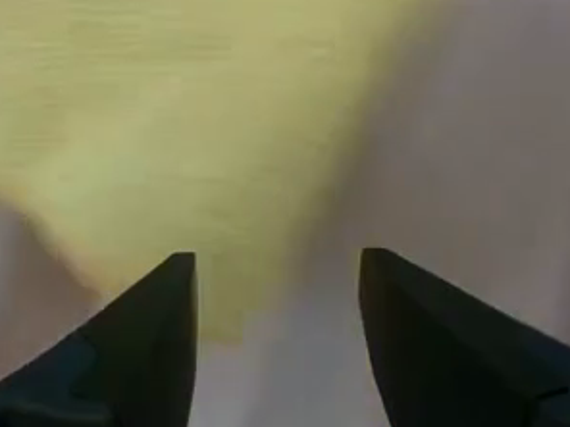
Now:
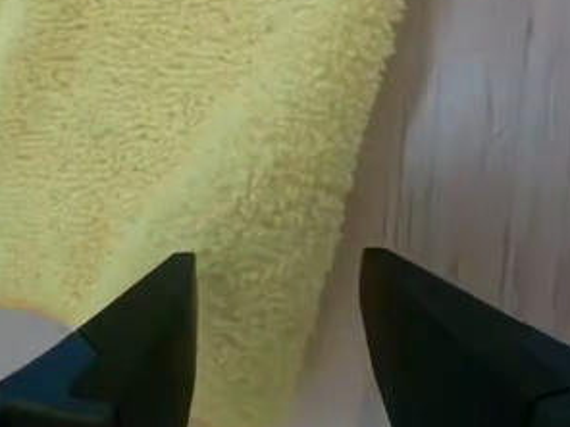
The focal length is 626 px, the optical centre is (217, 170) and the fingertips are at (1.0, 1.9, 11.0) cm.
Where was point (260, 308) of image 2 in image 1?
[243, 238]
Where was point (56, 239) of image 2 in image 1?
[5, 101]
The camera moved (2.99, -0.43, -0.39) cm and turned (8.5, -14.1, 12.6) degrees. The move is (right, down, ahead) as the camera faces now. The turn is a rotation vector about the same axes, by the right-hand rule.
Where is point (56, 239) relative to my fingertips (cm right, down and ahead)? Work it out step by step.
Match in image 1: (5, 101)
Lens distortion: small
Corrected for the turn = (5, 101) rotated by (-8.5, 14.1, -12.6) degrees = (166, 224)
Parallax in x = 166 - 56 = 110 px
Pixels from centre = 166 - 217 = -51 px
Depth = (focal length × move right - pixels from centre × move ahead) / parallax = (626 × 2.99 - (-51) × (-0.39)) / 110 = (1871.74 - 19.89) / 110 = 1851.85 / 110 = 16.8 cm
Right of the camera = (x - centre x) × depth / focal length = (56 - 217) × 16.8 / 626 = -4.3 cm
Down from the camera = (y - centre y) × depth / focal length = (239 - 170) × 16.8 / 626 = 1.9 cm
From the fingertips = (right, down, depth) - fingertips = (-4.3, 1.9, 16.8) - (1.0, 1.9, 11.0) = (-5.3, 0.0, 5.8) cm
Between the fingers? no
